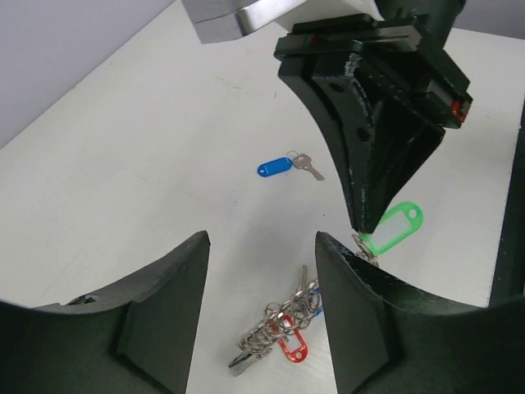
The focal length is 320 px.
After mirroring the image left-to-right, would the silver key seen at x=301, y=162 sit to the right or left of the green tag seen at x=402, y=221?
right

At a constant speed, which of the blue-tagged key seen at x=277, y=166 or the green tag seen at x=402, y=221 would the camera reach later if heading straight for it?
the blue-tagged key

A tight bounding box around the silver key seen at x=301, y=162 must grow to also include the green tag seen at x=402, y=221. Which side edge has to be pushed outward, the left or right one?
right

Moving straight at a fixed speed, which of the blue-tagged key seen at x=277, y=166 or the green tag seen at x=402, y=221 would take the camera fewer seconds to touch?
the green tag

